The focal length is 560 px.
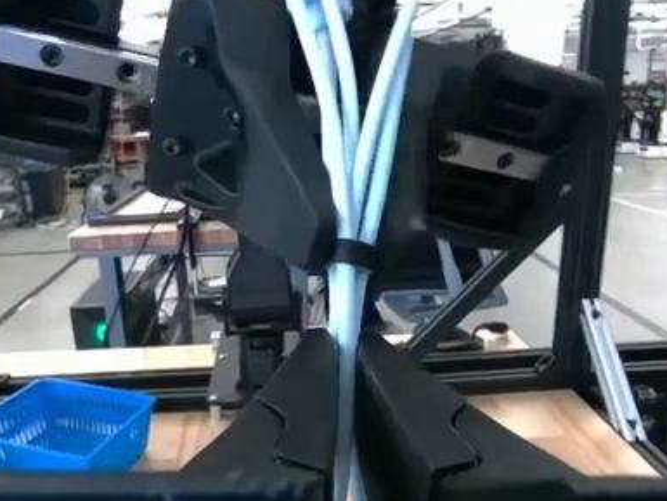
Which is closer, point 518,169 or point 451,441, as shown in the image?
point 451,441

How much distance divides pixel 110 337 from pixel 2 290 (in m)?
2.47

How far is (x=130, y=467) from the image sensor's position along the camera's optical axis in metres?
0.54

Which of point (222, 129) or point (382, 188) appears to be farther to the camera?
point (222, 129)

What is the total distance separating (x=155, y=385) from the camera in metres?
0.68

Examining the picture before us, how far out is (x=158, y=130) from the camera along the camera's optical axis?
14.9 cm

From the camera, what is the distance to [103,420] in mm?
590

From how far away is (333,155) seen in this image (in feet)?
0.36

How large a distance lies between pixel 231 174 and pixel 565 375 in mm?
619

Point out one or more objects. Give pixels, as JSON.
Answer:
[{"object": "strands", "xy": [338, 144]}]

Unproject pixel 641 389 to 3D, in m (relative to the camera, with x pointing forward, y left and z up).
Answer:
(0.690, -0.367, -0.166)

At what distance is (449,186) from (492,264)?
481mm

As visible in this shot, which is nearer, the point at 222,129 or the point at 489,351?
the point at 222,129

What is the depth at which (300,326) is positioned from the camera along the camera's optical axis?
25.05 inches

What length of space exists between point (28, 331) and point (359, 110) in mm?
3403

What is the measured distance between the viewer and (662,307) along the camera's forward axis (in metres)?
2.93

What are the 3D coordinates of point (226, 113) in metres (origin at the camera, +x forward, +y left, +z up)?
(0.148, 0.029, 0.036)

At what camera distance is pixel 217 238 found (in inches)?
67.44
